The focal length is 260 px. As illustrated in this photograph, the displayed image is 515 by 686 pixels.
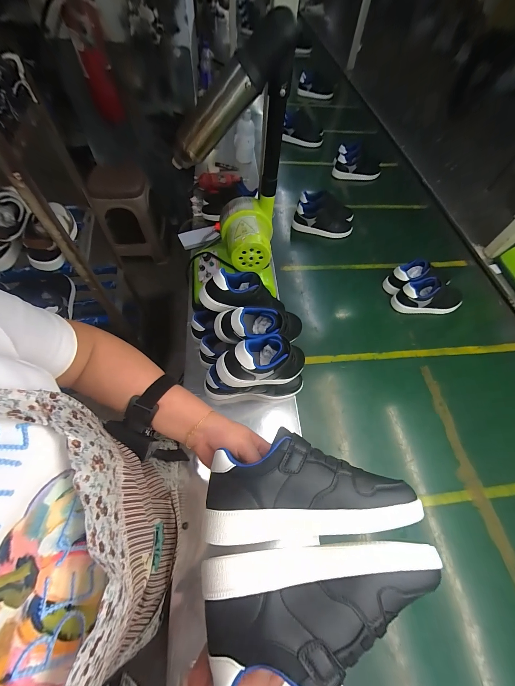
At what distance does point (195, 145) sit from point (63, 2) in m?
1.245

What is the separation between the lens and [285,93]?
0.445 m

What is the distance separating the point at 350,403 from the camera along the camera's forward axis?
65.2 cm

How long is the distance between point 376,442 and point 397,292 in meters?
0.468

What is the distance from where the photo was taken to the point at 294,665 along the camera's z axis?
204 mm

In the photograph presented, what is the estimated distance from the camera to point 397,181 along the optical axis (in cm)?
121.0

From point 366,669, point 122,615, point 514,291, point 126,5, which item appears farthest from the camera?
point 126,5

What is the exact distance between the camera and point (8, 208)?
1.904 ft

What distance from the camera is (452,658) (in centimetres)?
44.5

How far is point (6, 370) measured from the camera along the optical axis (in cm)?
18.7

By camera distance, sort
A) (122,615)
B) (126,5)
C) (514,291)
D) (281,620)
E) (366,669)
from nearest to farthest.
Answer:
(122,615) < (281,620) < (366,669) < (514,291) < (126,5)

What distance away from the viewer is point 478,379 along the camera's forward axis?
0.721 meters

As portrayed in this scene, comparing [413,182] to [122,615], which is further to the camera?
[413,182]

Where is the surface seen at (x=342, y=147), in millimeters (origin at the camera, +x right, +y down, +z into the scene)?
(366, -845, 1138)

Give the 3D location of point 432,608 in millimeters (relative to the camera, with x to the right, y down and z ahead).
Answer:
(316, 480, 476)

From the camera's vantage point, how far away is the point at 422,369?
28.26 inches

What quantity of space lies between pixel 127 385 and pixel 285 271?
677mm

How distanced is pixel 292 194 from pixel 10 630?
4.135 ft

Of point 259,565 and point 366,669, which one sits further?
point 366,669

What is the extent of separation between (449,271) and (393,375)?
53.4 centimetres

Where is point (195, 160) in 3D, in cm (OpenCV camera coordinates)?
(-12.1, -35.4, 51.2)

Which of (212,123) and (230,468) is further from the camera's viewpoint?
(212,123)

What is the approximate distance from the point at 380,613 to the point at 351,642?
1.31 inches
